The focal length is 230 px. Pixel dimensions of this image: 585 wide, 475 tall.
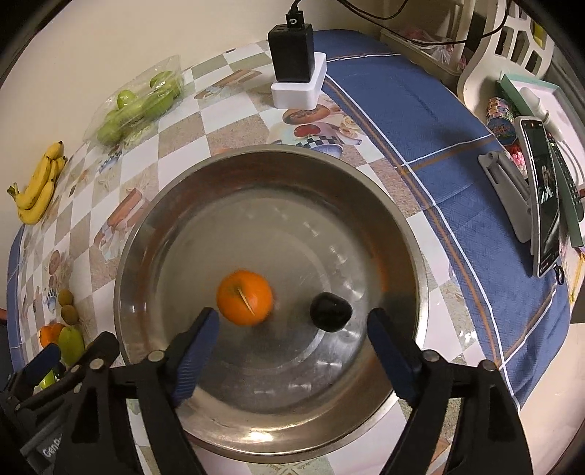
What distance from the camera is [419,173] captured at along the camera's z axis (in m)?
0.179

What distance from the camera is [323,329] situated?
0.141 metres

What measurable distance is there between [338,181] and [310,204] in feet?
0.102

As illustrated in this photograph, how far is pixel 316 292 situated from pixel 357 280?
31 millimetres

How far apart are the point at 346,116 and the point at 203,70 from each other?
0.974 ft

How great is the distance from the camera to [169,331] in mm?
162

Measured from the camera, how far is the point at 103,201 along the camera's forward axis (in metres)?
0.220

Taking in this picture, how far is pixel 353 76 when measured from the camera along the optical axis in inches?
9.16

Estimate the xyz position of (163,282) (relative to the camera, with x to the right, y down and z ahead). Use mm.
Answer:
(-113, 28, 174)

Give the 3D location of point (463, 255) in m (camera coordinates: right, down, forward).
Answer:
(0.149, 0.004, 0.153)

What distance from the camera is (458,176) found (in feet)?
0.572

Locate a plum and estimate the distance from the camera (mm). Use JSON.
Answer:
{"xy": [331, 312], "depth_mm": 133}

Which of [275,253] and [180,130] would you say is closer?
[275,253]

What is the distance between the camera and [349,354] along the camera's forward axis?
0.478ft

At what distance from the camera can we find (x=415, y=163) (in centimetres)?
18.3

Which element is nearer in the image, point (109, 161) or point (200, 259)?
point (200, 259)

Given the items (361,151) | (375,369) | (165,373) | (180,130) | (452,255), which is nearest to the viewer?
(165,373)

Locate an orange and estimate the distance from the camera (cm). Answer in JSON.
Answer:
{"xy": [244, 298], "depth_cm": 13.5}

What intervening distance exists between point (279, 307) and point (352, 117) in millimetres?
207

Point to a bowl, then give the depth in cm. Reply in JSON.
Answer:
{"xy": [153, 234], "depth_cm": 17.0}
